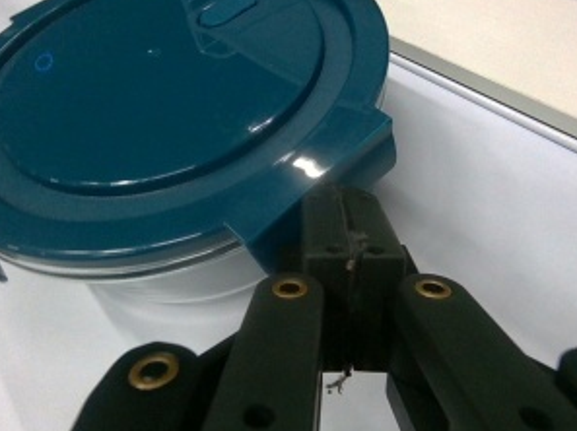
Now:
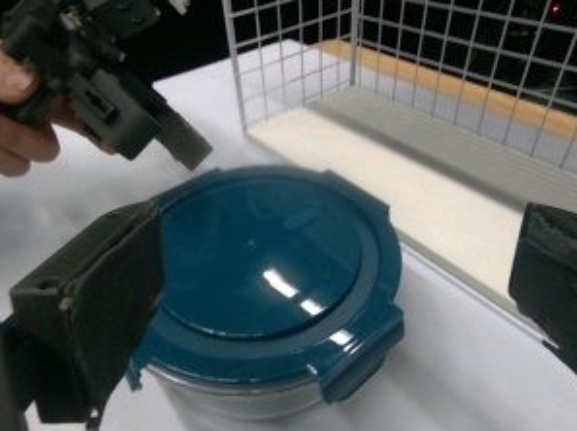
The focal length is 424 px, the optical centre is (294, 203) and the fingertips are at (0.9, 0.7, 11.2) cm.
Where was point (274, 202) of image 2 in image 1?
out of view
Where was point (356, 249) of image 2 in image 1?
[315, 40]
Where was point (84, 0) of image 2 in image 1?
out of view
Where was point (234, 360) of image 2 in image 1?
[117, 221]
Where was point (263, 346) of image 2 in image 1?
[164, 196]
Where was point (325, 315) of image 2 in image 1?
[262, 139]
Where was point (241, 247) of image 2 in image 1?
[137, 59]
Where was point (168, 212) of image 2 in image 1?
[40, 28]
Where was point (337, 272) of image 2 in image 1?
[283, 76]
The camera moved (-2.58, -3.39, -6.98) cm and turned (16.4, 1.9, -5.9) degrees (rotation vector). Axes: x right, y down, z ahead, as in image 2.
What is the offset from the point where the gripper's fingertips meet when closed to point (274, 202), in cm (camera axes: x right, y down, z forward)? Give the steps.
In image 1: out of view, so can't triangulate
Depth ≈ 23.9 cm
Right of the camera = (x - centre x) × depth / focal length = (274 - 294) × 23.9 / 424 = -1.1 cm
Down from the camera = (y - centre y) × depth / focal length = (202 - 203) × 23.9 / 424 = -0.1 cm
Offset = (right, down, depth) - fingertips = (-1.1, -0.1, 23.9) - (0.9, 0.7, 11.2) = (-2.0, -0.8, 12.7) cm
If I closed now, would that point be between the fingertips? no
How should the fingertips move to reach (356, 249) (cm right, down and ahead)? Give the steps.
In image 1: (315, 40)
Lens distortion: small
Without the rotation = (315, 40) rotated by (-16.4, -1.9, 5.9) degrees = (310, 171)
Parallax in y = 171 - 249 = -78 px
Pixels from centre = 171 - 203 = -32 px
Depth = (focal length × move down - pixels from centre × move ahead) / parallax = (424 × (-3.39) - (-32) × (-6.98)) / (-78) = (-1437.36 - 223.36) / (-78) = -1660.72 / (-78) = 21.3 cm
Right of the camera = (x - centre x) × depth / focal length = (356 - 294) × 21.3 / 424 = 3.1 cm
Down from the camera = (y - centre y) × depth / focal length = (249 - 203) × 21.3 / 424 = 2.3 cm
Offset = (right, down, depth) - fingertips = (3.1, 2.3, 21.3) - (0.9, 0.7, 11.2) = (2.2, 1.6, 10.1) cm
If I closed now, would that point be between the fingertips? no
